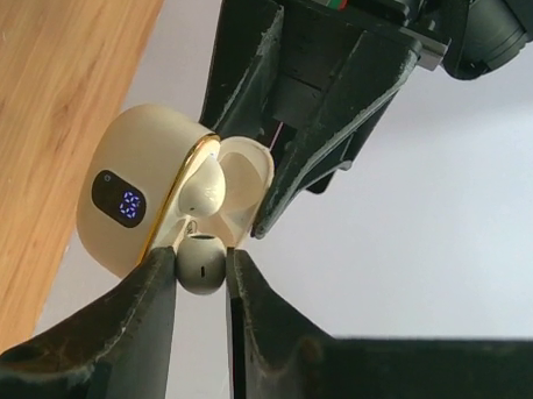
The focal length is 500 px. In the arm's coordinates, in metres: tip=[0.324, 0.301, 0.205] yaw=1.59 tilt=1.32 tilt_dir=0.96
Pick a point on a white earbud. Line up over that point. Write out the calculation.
White earbud: pixel (201, 261)
Spot straight below the gripper: (99, 232)
Offset right in the picture ≈ 0.002 m
Offset up in the picture ≈ 0.014 m, ignoring height (the point only appears below the landing spot because of the viewpoint)
Picture right, in the arm's axes = (cos(yaw), sin(yaw)) = (cos(1.59), sin(1.59)) = (-0.019, 1.000)
Picture up, in the arm's axes = (-sin(yaw), cos(yaw)) = (-1.000, -0.019)
Move = offset right * picture right + offset up * picture up = 0.002 * (-0.019, 1.000) + 0.014 * (-1.000, -0.019) = (-0.014, 0.002) m
Goal = tip + move = (0.324, 0.301) + (-0.014, 0.002) = (0.310, 0.303) m
Distance to move = sqrt((-0.014)^2 + 0.002^2) = 0.014 m
Lined up before moving (within 0.02 m)? 0.014 < 0.02, so yes
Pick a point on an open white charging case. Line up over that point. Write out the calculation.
Open white charging case: pixel (122, 198)
Spot straight below the gripper: (99, 232)
Offset right in the picture ≈ 0.012 m
Offset up in the picture ≈ 0.014 m
Picture right, in the arm's axes = (cos(yaw), sin(yaw)) = (cos(1.59), sin(1.59)) = (-0.019, 1.000)
Picture up, in the arm's axes = (-sin(yaw), cos(yaw)) = (-1.000, -0.019)
Move = offset right * picture right + offset up * picture up = 0.012 * (-0.019, 1.000) + 0.014 * (-1.000, -0.019) = (-0.014, 0.012) m
Goal = tip + move = (0.324, 0.301) + (-0.014, 0.012) = (0.310, 0.313) m
Distance to move = sqrt((-0.014)^2 + 0.012^2) = 0.018 m
Lined up before moving (within 0.02 m)? 0.018 < 0.02, so yes
